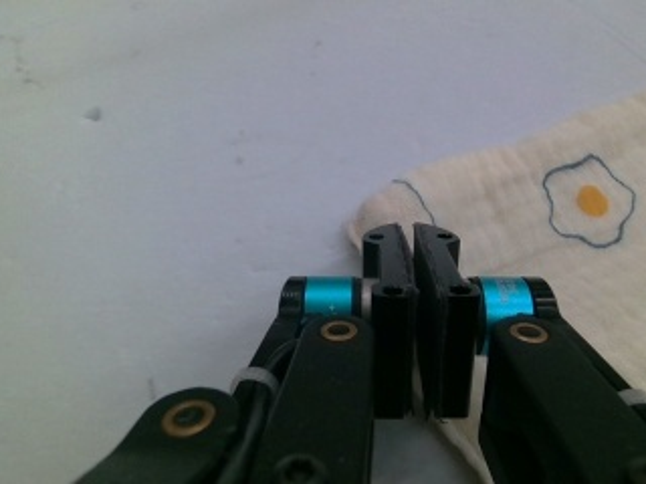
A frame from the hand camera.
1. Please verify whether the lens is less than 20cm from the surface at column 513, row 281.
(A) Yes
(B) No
(A)
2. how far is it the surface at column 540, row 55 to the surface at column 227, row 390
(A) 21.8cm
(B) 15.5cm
(B)
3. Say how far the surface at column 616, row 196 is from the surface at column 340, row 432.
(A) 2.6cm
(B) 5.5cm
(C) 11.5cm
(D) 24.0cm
(C)
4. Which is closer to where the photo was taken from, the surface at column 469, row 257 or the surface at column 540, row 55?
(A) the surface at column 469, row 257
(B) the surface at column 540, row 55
(A)
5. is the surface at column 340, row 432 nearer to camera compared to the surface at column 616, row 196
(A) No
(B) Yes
(B)
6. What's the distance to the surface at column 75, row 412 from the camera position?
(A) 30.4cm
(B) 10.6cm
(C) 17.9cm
(B)
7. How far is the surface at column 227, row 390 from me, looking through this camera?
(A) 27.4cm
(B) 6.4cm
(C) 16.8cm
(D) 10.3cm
(D)
